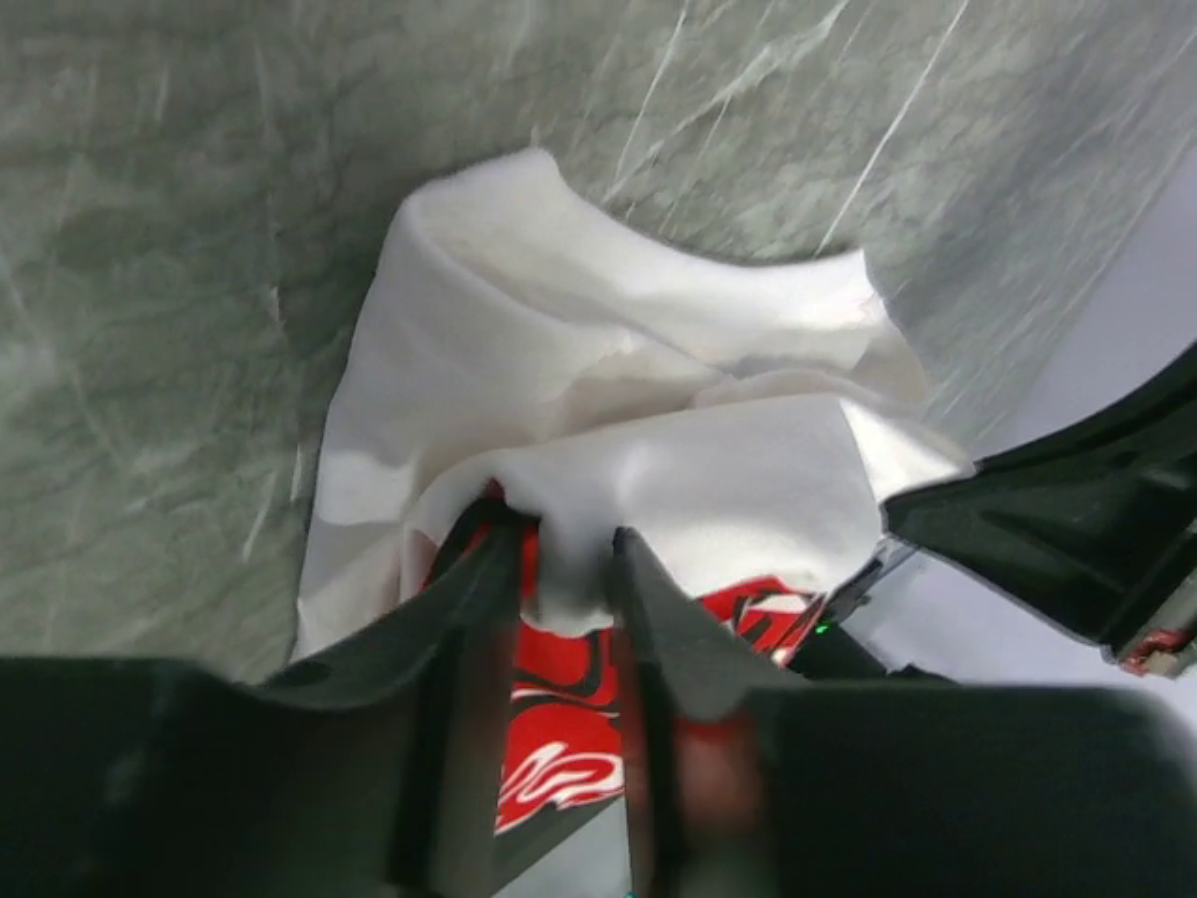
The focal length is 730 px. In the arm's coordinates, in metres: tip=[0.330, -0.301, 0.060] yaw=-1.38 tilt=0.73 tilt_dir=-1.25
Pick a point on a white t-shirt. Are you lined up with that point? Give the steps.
White t-shirt: pixel (713, 406)
Where the gripper would land if lowered straight down: (566, 540)
Error right in the image ≈ 0.057 m
Error up in the image ≈ -0.005 m, ignoring height (the point only appears above the landing spot because of the viewpoint)
Image right, in the arm's axes = (cos(yaw), sin(yaw)) = (cos(-1.38), sin(-1.38)) = (0.190, -0.982)
Image up, in the arm's axes = (-sin(yaw), cos(yaw)) = (0.982, 0.190)
Move = error right × image right + error up × image up = 0.057 × (0.190, -0.982) + (-0.005) × (0.982, 0.190) = (0.006, -0.057) m
Goal = tip + move = (0.330, -0.301) + (0.006, -0.057) = (0.336, -0.358) m
Distance to move = √(0.006² + (-0.057)²) = 0.057 m
Lined up (within 0.02 m)? 0.057 ≥ 0.02, so no
